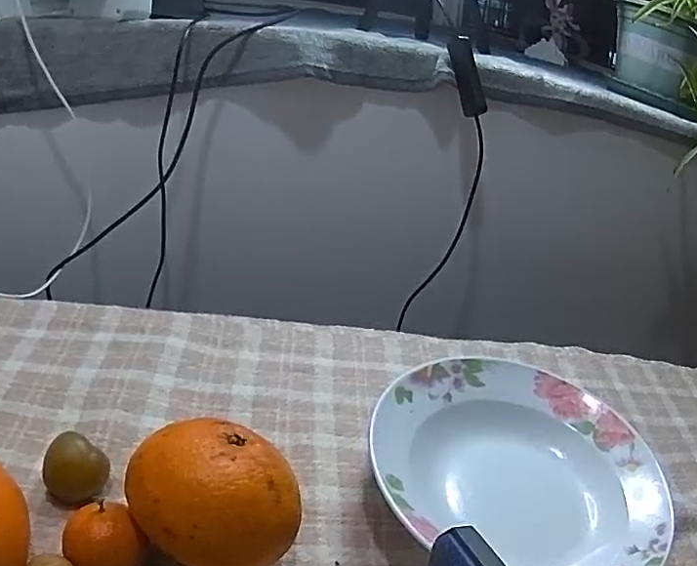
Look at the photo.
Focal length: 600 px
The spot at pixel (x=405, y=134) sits 21 inches from the camera.
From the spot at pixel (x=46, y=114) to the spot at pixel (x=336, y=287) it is 12 inches.
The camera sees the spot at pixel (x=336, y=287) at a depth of 23 inches.
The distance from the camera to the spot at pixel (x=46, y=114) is 18 inches.
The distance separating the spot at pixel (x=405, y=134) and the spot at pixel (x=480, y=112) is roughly 3 inches.
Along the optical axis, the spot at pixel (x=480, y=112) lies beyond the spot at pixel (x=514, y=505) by 7 inches.
